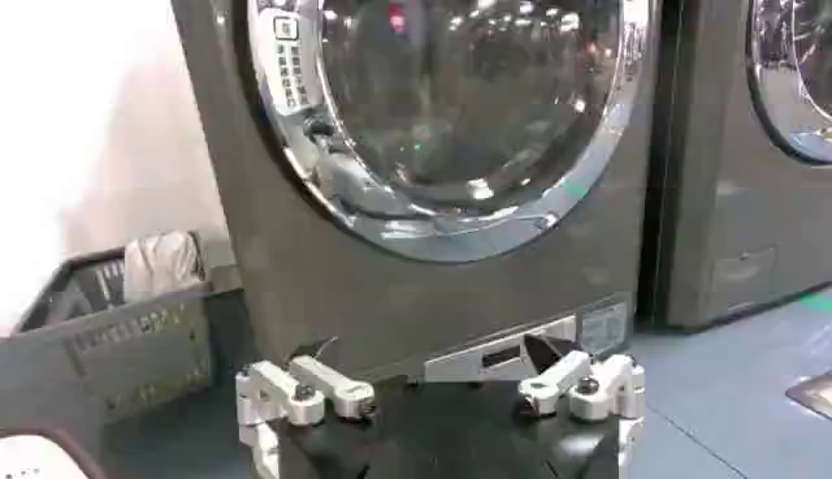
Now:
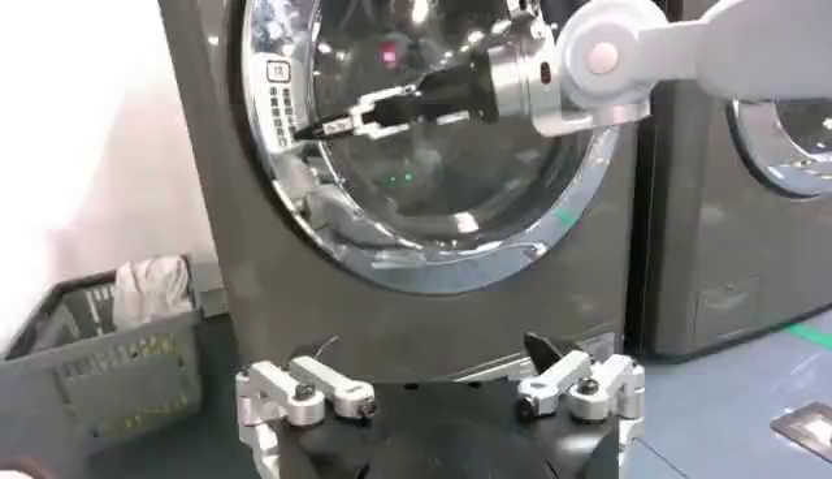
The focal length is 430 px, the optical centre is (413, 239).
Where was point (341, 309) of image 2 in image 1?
[352, 279]
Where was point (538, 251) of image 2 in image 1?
[548, 223]
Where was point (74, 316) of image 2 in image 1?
[85, 292]
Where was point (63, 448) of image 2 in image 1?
[81, 419]
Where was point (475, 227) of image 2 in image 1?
[489, 193]
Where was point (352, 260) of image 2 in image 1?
[363, 230]
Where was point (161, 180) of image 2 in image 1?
[167, 157]
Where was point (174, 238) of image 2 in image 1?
[182, 216]
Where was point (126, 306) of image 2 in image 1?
[136, 281]
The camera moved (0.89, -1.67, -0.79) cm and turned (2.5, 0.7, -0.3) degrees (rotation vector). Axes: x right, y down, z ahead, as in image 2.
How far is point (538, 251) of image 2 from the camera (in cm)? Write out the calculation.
Match in image 1: (548, 223)
Lens distortion: small
Corrected for the turn = (548, 223) rotated by (-2.5, -0.7, 0.3) degrees = (542, 242)
Disparity in y = 242 - 251 = -9 px, too small to triangulate
Depth by eye ≈ 62.7 cm
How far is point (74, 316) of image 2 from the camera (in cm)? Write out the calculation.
Match in image 1: (85, 292)
Lens distortion: small
Corrected for the turn = (85, 292) rotated by (-2.5, -0.7, 0.3) degrees = (74, 310)
Disparity in y = 310 - 316 = -6 px, too small to triangulate
Depth by eye ≈ 104.7 cm
